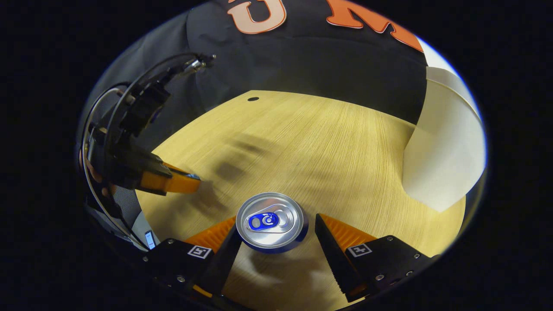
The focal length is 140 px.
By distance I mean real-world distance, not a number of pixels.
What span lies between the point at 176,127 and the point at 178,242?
0.771 metres

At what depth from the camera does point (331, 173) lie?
0.752 ft

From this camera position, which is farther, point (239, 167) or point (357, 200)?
point (239, 167)

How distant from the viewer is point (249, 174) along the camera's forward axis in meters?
0.248

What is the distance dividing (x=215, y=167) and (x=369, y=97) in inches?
21.05

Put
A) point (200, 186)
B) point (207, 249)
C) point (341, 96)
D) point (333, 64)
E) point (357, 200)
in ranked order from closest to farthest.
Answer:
point (207, 249)
point (357, 200)
point (200, 186)
point (333, 64)
point (341, 96)

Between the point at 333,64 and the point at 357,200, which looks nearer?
the point at 357,200

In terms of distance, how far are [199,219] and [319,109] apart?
45.6cm

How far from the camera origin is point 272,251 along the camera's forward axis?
9.4 cm

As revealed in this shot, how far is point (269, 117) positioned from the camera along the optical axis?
387 millimetres

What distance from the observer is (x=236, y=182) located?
23.6 cm

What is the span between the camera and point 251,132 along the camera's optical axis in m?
0.341

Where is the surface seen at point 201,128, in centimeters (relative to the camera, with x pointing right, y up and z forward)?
(-24.9, 11.6, 39.6)

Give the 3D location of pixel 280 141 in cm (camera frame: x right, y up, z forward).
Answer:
(0.6, 4.3, 30.3)

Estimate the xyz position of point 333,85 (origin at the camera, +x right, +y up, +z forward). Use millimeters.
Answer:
(205, 302, 406)

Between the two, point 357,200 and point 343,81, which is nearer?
point 357,200

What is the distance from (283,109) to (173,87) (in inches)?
21.72

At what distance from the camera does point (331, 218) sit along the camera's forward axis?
5.12 inches

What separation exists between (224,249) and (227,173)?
18.9 centimetres

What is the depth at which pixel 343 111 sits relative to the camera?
0.387 meters

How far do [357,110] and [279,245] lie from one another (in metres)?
0.482

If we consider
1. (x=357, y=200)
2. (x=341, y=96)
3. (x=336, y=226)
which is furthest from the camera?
(x=341, y=96)

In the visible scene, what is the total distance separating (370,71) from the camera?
0.887ft
